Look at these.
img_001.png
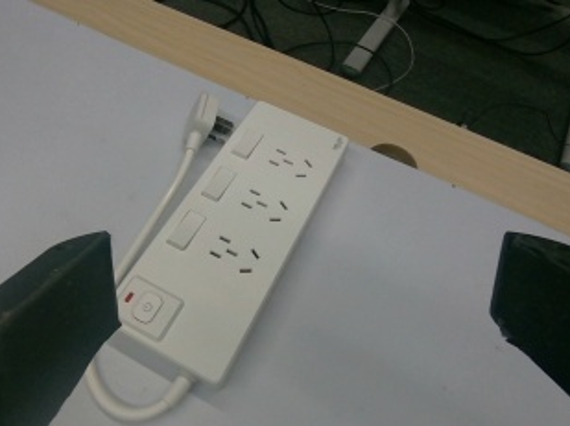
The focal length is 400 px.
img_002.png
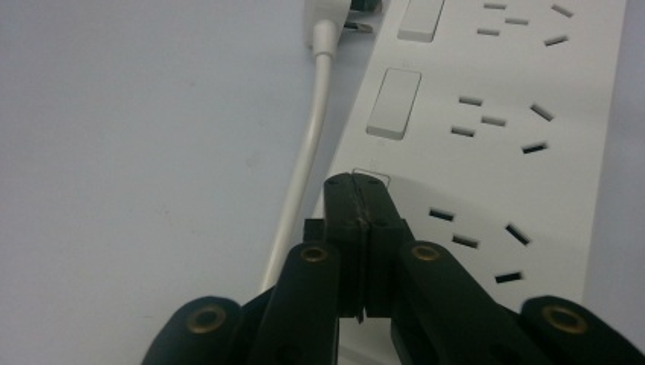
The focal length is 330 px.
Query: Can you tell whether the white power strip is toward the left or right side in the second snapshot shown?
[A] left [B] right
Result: [B] right
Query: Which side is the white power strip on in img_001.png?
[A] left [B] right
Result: [A] left
